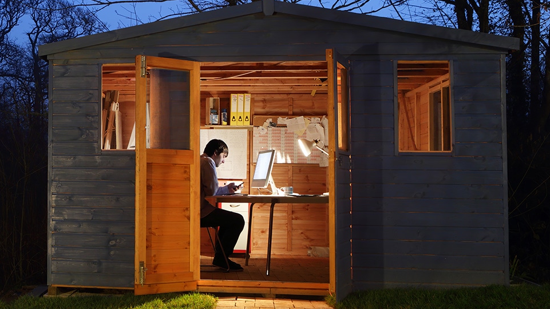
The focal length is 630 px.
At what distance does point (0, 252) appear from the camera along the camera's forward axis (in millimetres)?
8454

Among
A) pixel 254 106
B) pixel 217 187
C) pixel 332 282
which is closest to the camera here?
pixel 332 282

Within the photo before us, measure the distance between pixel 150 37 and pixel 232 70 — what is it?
1.17 meters

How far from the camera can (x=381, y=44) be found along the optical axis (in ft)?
20.4

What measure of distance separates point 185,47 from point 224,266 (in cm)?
258

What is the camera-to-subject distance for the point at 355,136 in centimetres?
619

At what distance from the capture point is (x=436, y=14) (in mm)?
14010

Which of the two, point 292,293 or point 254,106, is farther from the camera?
point 254,106

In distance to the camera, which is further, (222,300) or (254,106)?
(254,106)

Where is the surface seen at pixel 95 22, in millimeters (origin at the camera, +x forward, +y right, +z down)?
(17775, -5079, -3728)

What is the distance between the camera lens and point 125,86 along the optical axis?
7.42 meters

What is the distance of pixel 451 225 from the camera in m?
6.14

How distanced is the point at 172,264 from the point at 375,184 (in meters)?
2.10

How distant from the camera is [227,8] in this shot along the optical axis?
6.14 meters

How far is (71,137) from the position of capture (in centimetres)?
626

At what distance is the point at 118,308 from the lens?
17.6 feet

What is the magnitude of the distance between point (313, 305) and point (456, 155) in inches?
78.4

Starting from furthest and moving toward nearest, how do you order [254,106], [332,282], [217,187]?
[254,106]
[217,187]
[332,282]

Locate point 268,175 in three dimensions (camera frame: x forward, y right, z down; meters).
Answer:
(7.55, -0.08, 0.25)

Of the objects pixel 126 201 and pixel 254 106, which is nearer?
pixel 126 201

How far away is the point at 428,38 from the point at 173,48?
251 cm

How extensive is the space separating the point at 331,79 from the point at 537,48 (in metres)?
8.16

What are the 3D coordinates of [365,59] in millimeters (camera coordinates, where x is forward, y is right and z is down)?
(6217, 889, -931)
